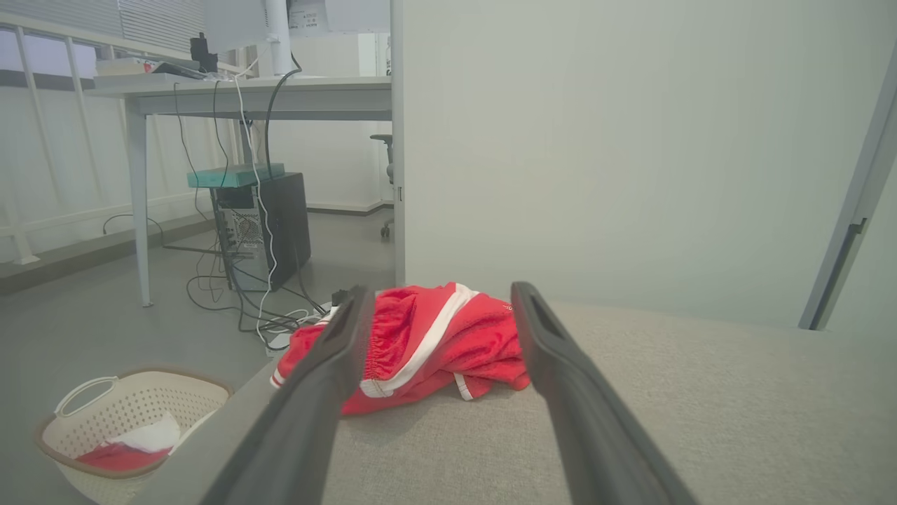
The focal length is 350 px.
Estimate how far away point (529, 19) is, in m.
0.68
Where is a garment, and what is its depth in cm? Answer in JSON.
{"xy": [443, 328], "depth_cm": 30.0}
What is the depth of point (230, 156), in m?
2.39
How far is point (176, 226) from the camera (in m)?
2.06
